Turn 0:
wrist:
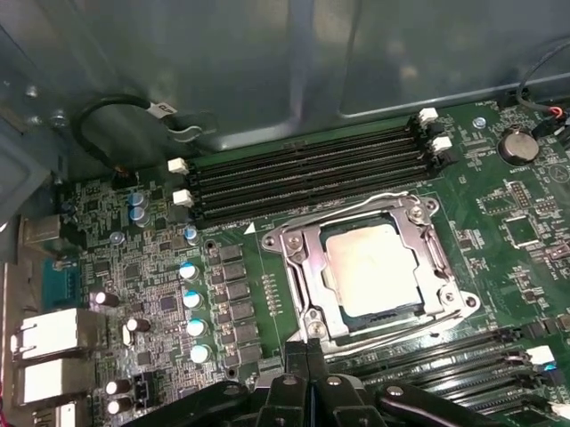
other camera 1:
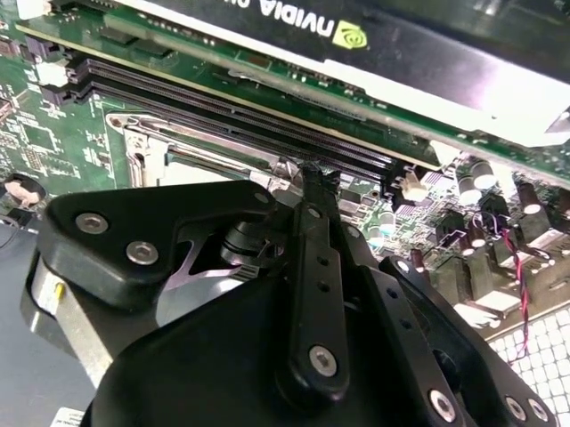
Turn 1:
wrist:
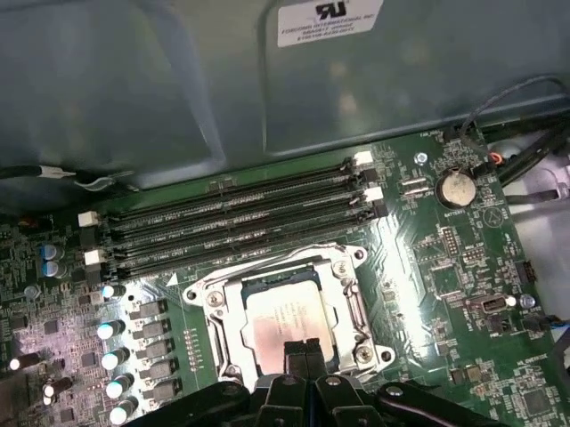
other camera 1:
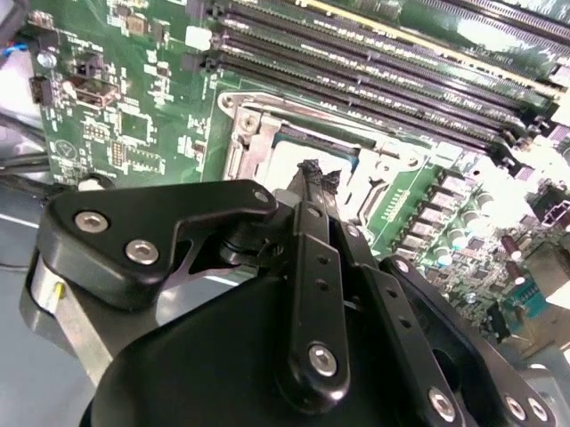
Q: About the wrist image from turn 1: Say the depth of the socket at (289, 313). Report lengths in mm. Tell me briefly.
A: Approximately 184 mm.
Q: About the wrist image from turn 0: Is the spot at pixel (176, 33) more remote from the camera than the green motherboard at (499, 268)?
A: no
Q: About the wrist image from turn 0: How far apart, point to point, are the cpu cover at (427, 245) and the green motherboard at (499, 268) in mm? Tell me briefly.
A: 41 mm or so.
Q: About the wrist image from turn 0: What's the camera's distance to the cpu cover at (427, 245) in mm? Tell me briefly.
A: Looks like 188 mm.
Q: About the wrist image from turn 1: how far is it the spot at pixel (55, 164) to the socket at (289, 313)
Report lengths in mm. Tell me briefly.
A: Best guess: 130 mm.
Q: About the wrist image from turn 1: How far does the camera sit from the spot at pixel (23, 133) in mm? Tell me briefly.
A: The spot at pixel (23, 133) sits about 123 mm away.
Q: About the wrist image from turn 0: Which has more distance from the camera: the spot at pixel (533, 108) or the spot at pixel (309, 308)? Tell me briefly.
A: The spot at pixel (533, 108) is further away.
